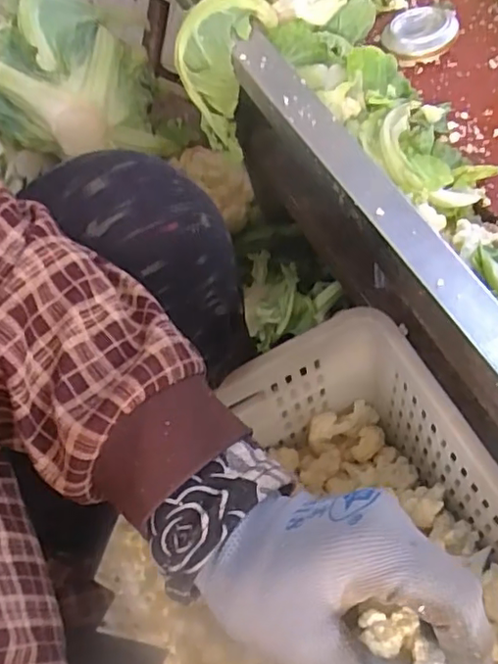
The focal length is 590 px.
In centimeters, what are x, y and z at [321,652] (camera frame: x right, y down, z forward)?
(2.9, 12.5, 21.9)

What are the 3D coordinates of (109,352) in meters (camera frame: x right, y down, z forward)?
(-0.065, 0.011, 0.299)

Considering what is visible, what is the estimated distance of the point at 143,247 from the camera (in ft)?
1.221

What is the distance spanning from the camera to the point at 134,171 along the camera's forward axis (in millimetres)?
386

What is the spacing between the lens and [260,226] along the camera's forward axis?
2.925 feet

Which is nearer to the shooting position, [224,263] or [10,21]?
[224,263]

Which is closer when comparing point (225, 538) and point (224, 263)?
point (225, 538)

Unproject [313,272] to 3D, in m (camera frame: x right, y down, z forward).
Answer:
(0.094, -0.078, 0.806)

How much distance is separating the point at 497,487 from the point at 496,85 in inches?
13.20

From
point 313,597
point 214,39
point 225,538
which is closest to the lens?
point 313,597

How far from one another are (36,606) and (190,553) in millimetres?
78

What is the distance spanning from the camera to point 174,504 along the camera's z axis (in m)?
0.262

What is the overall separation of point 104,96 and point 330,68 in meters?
0.227

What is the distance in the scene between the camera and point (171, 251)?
14.92 inches

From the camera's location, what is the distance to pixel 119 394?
0.902 feet

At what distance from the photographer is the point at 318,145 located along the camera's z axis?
1.359 feet

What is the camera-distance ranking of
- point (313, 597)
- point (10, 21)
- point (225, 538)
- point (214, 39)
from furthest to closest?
point (10, 21) > point (214, 39) > point (225, 538) > point (313, 597)

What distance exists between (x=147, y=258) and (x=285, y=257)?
0.488 metres

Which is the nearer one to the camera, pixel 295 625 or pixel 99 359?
pixel 295 625

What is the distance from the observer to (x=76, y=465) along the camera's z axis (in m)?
0.274

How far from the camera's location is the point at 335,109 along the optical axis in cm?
43.7

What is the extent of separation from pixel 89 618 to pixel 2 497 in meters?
0.102

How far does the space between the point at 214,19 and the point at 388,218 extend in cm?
24.4
